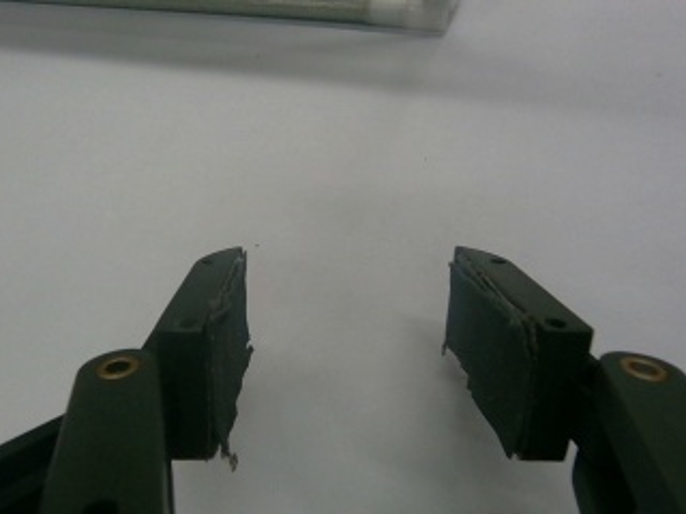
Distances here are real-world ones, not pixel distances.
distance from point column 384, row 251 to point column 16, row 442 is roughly 10.1 cm
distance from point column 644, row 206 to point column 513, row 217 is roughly 3.7 cm
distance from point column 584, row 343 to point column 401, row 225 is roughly 7.9 cm
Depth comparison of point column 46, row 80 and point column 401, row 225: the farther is point column 46, row 80.
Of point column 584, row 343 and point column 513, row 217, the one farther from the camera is point column 513, row 217.
